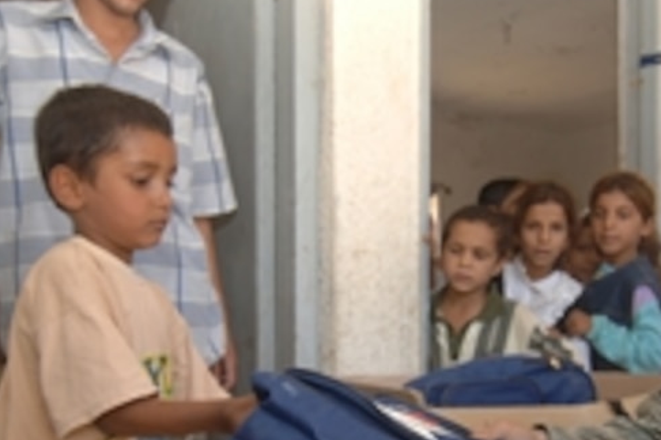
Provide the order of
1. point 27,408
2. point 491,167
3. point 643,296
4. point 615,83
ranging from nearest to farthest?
point 27,408, point 643,296, point 615,83, point 491,167

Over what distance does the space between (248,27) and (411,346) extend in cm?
91

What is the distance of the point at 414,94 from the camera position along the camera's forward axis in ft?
7.68

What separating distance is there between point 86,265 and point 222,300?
31.7 inches

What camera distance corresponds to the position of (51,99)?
175 cm

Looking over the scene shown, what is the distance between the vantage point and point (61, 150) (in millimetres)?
1566

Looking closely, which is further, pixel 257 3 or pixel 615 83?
pixel 615 83

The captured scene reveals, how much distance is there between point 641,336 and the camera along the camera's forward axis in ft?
8.33

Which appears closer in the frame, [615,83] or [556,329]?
[556,329]

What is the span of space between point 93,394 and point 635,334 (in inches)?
68.8

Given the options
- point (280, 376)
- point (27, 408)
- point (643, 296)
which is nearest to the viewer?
point (280, 376)

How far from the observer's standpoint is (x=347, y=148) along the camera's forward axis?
2218 millimetres

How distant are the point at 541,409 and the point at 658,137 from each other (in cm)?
161

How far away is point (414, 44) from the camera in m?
2.35

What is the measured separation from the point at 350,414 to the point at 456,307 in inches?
55.8

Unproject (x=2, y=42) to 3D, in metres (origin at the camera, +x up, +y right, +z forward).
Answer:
(0.37, -0.69, 2.00)

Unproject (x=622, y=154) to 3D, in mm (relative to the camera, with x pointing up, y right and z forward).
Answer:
(221, 984, 2981)

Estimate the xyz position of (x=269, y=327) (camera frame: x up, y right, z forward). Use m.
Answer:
(-0.27, -0.15, 2.22)

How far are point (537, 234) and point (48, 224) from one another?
1545 millimetres

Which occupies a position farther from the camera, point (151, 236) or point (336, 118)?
point (336, 118)

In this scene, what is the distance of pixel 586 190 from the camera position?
8.11 metres

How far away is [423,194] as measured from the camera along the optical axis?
7.72 feet

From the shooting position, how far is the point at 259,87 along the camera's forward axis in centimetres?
226
